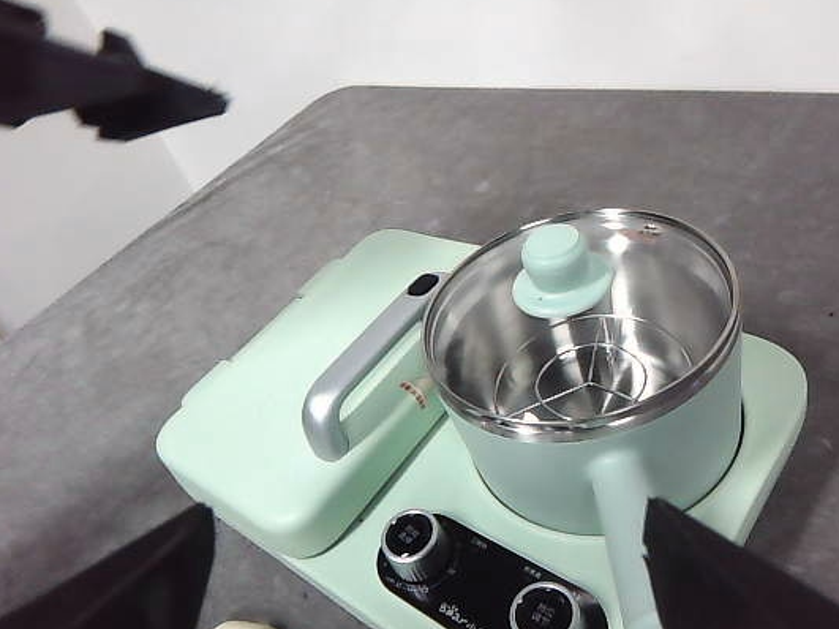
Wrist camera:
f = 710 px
What is the fingertip distance to the pot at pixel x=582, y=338? 0.277 m from the fingertips.
